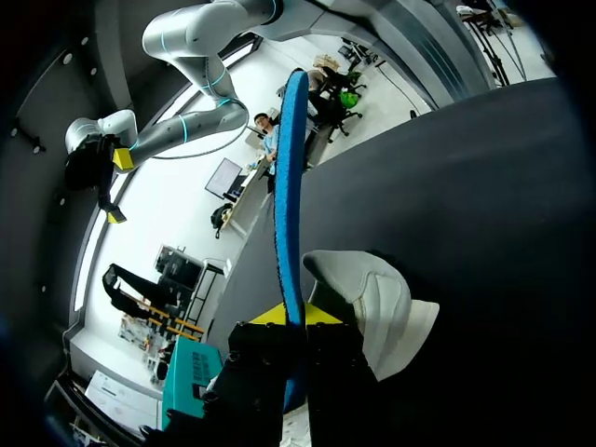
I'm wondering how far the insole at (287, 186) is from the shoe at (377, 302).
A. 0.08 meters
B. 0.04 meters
A
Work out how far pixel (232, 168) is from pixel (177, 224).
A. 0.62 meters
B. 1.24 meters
B
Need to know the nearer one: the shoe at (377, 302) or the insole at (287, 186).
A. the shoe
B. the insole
B
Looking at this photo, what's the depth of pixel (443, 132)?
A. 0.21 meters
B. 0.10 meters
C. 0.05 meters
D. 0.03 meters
A
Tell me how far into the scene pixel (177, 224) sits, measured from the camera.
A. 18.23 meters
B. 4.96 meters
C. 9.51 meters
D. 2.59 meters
D
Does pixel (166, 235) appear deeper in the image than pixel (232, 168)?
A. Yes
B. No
B
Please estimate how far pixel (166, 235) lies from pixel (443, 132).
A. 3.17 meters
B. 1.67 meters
A
